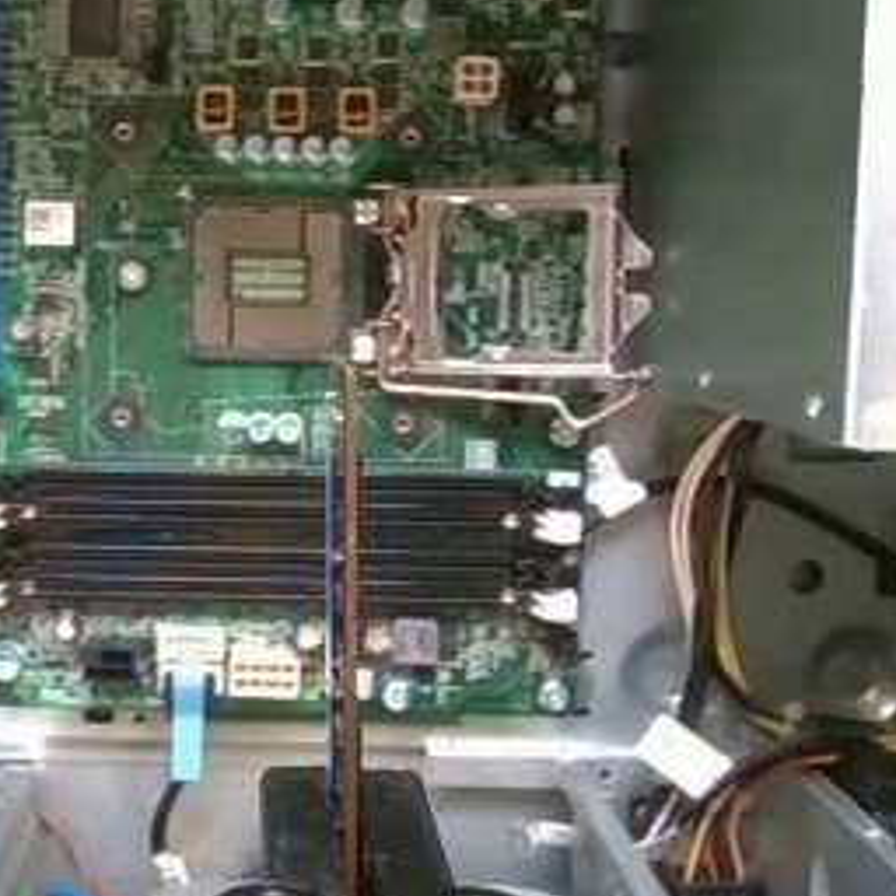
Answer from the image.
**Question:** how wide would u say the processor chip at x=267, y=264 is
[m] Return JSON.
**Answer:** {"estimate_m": 0.040}

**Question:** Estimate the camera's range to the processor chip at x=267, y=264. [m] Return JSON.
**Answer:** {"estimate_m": 0.365}

